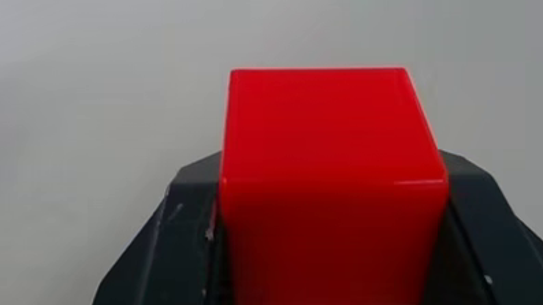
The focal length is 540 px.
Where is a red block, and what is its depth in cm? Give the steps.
Pixel: (334, 178)
Edges: (219, 192), (447, 189)
Apparent span = √((447 - 219)² + (192 - 189)²) = 228 px
Real span ≈ 2.9 cm
Depth = focal length · real span / apparent span = 540 · 2.9 / 228 = 6.9 cm
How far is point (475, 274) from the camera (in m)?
0.060
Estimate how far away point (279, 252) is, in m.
0.072
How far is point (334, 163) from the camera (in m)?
0.069
